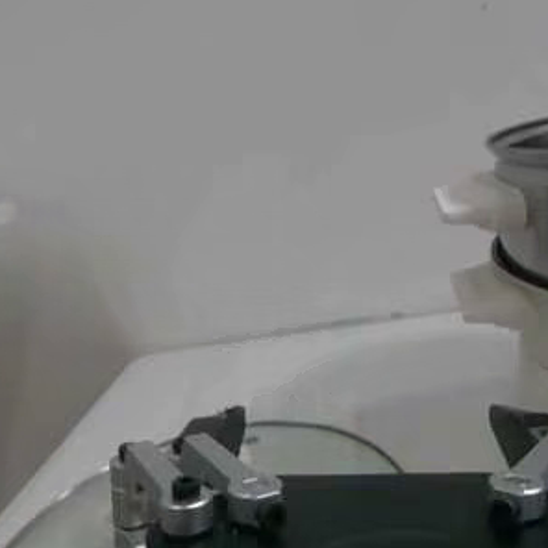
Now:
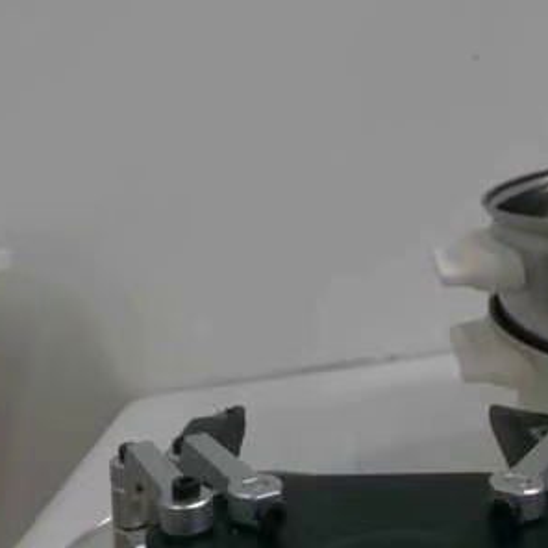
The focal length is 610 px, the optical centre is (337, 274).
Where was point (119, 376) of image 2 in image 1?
[123, 330]
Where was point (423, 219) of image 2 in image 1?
[427, 174]
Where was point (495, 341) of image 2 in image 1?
[497, 283]
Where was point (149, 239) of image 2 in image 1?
[151, 194]
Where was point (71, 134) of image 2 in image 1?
[71, 86]
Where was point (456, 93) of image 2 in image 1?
[463, 44]
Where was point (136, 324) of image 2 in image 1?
[139, 280]
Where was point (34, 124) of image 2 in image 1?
[34, 76]
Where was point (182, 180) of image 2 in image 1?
[184, 133]
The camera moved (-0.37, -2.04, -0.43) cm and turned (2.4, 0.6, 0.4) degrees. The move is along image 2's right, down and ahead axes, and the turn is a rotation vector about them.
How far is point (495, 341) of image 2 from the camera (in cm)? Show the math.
In image 1: (497, 283)
Lens distortion: small
Without the rotation = (497, 283) rotated by (-2.4, -0.6, -0.4) degrees = (491, 307)
Disparity in y = 307 - 341 = -34 px
Pixels from centre = 307 - 274 = 33 px
Depth = (focal length * move down - pixels from centre * move ahead) / disparity = (610 * (-2.04) - 33 * (-0.43)) / (-34) = (-1244.4 - (-14.19)) / (-34) = -1230.21 / (-34) = 36.2 cm
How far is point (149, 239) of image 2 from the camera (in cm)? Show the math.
In image 1: (151, 194)
Lens distortion: small
Without the rotation = (151, 194) rotated by (-2.4, -0.6, -0.4) degrees = (144, 221)
Disparity in y = 221 - 239 = -18 px
Pixels from centre = 221 - 274 = -53 px
Depth = (focal length * move down - pixels from centre * move ahead) / disparity = (610 * (-2.04) - (-53) * (-0.43)) / (-18) = (-1244.4 - 22.79) / (-18) = -1267.19 / (-18) = 70.4 cm
